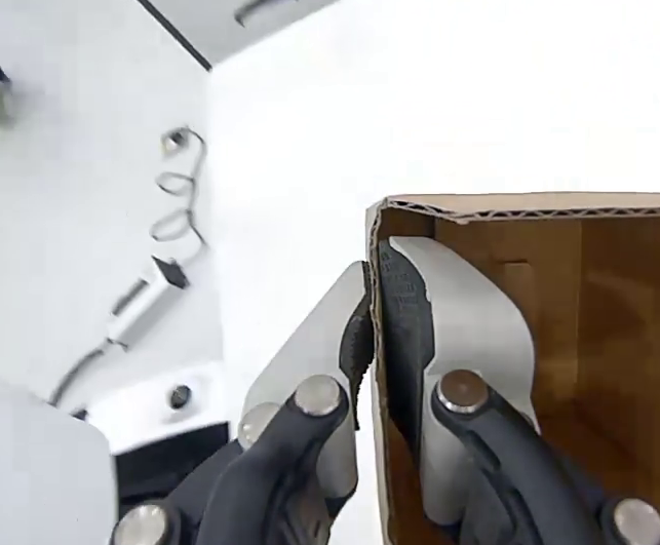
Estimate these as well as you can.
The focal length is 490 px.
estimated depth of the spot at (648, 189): 37.4 centimeters.
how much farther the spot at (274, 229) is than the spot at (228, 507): 48.2 centimeters.
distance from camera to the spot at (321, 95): 60.1 centimeters.
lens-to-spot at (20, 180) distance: 205.9 centimeters.
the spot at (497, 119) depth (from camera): 47.2 centimeters.
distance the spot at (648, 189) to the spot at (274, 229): 37.2 centimeters.
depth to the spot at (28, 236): 189.2 centimeters.
